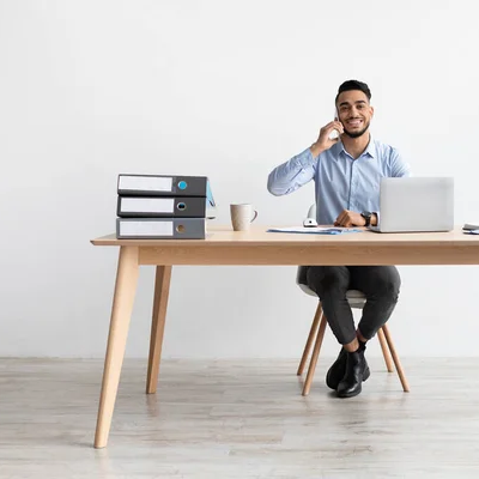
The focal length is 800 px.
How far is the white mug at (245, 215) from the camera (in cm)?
277.9
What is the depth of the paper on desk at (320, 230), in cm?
271.7
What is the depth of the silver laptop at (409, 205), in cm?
260.4
